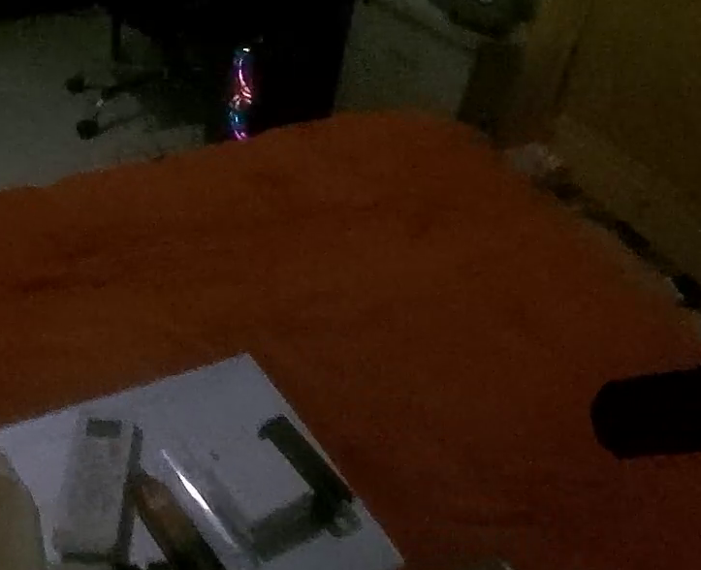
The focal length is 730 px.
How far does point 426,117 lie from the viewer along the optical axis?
1158 millimetres

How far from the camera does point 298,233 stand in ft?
2.738

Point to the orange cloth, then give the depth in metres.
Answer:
[408, 271], 0.805 metres

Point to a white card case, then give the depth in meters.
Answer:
(251,491), 0.479 meters

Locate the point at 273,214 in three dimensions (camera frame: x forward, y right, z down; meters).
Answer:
(0.852, -0.087, -0.083)

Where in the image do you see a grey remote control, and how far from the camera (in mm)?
(94,491), 475 mm

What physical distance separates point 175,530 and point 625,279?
0.662 meters

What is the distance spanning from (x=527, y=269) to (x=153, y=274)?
42.9cm

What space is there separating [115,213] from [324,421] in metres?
0.381

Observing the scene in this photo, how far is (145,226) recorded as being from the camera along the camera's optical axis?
0.804m

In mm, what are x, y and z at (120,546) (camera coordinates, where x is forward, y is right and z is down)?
(457, -156, 177)

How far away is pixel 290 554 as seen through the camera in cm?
47.5

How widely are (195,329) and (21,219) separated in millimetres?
283

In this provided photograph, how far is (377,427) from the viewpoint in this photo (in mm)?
613

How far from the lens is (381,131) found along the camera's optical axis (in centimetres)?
107.9

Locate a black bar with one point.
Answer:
(310,459)

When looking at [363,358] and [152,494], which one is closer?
[152,494]

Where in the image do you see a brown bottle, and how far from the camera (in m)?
(176, 534), 0.455 m

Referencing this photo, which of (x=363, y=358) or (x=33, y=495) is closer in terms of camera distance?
(x=33, y=495)

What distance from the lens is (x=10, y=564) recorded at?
0.402 metres

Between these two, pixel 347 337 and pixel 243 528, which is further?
pixel 347 337

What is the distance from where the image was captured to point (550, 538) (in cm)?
54.6
